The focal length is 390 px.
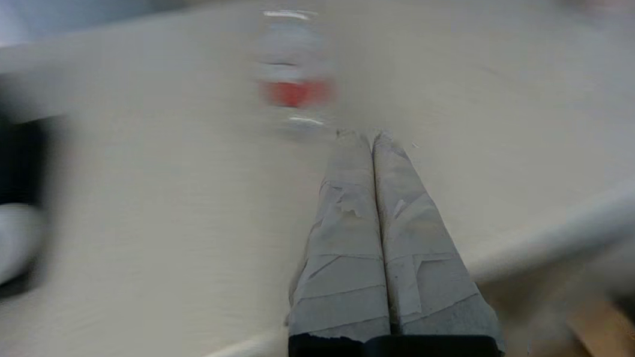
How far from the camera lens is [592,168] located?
439 millimetres

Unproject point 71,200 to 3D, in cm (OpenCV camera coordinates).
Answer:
(-26.7, 2.4, 43.0)

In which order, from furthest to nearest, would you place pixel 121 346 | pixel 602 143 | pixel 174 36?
pixel 174 36 > pixel 602 143 > pixel 121 346

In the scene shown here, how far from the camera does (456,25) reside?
613 mm

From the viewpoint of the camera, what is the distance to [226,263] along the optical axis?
38.5 centimetres

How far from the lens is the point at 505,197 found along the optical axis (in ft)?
1.38

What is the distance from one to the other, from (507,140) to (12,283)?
1.818 ft

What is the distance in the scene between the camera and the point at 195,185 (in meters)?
0.44

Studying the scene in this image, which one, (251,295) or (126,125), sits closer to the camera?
(251,295)

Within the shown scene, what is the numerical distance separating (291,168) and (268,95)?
0.13 m

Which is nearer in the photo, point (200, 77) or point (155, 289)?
point (155, 289)

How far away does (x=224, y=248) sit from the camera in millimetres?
395

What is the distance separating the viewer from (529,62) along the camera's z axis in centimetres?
55.5

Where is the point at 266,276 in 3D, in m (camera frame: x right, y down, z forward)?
(-0.049, 0.094, 0.377)

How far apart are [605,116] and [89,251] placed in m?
0.64

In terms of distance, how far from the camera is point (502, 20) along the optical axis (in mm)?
619

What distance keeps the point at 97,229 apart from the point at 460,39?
0.56m

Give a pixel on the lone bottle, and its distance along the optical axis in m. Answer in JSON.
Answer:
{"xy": [290, 57], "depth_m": 0.406}
